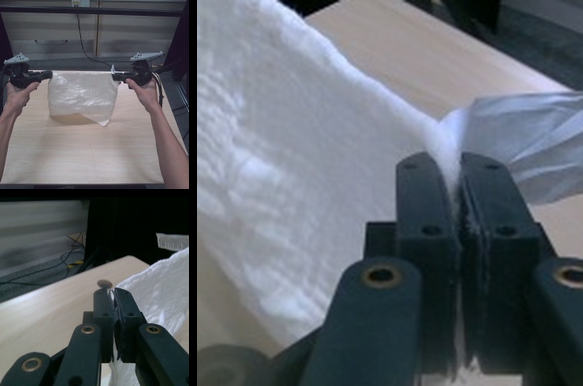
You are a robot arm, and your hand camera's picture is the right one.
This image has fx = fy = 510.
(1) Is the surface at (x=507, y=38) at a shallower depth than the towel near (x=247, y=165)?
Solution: Nope
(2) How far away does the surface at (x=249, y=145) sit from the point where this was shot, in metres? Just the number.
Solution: 0.186
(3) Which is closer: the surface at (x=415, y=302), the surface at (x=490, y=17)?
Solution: surface at (x=415, y=302)
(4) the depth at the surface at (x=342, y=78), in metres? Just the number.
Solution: 0.153
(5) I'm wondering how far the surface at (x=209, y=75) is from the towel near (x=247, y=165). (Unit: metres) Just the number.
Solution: 0.034
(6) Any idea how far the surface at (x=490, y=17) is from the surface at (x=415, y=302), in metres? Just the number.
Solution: 1.483
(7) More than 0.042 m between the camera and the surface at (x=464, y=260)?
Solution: Yep
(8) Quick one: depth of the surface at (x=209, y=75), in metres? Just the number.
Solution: 0.178
